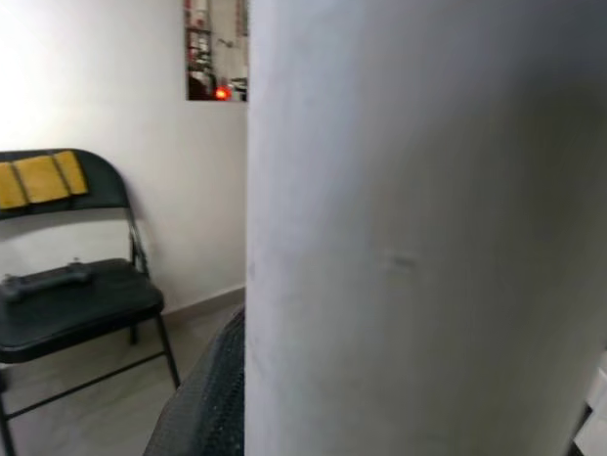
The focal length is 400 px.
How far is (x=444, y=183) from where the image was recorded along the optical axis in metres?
0.04

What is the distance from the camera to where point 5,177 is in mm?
1012

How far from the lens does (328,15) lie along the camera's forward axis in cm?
4.6

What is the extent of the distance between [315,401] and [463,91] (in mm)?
42

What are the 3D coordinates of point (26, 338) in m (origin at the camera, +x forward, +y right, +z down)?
(0.896, -0.624, 0.248)

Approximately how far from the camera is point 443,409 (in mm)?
51

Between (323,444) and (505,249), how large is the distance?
36mm

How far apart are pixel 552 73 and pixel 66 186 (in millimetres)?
1262

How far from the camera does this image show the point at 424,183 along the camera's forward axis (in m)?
0.04

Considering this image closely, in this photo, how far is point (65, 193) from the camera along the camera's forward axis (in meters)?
1.10

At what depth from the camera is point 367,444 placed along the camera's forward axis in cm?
5.3

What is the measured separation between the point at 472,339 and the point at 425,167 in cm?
2.2

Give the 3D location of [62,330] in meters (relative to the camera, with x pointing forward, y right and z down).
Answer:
(0.930, -0.566, 0.239)

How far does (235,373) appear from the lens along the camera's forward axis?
0.216 ft

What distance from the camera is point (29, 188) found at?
1.05 m

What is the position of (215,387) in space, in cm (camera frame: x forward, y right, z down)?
(6.7, -1.5, 2.7)
